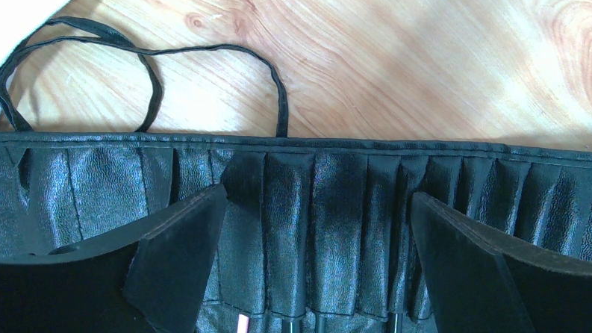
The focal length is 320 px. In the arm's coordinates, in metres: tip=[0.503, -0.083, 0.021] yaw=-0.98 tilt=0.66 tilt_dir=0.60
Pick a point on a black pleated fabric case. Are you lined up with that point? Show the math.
Black pleated fabric case: at (333, 191)
Spot straight below the gripper: (316, 197)
Offset right in the picture ≈ 0.008 m
Offset up in the picture ≈ 0.004 m
Picture right, in the arm's axes = (cos(yaw), sin(yaw)) = (cos(-0.98), sin(-0.98)) = (0.557, -0.830)
Picture up, in the arm's axes = (-sin(yaw), cos(yaw)) = (0.830, 0.557)
Move = offset right * picture right + offset up * picture up = 0.008 * (0.557, -0.830) + 0.004 * (0.830, 0.557) = (0.008, -0.004) m
Goal = tip + move = (0.503, -0.083) + (0.008, -0.004) = (0.511, -0.087) m
Length of the move = sqrt(0.008^2 + (-0.004)^2) = 0.009 m
Lined up (within 0.02 m)? 0.009 < 0.02, so yes
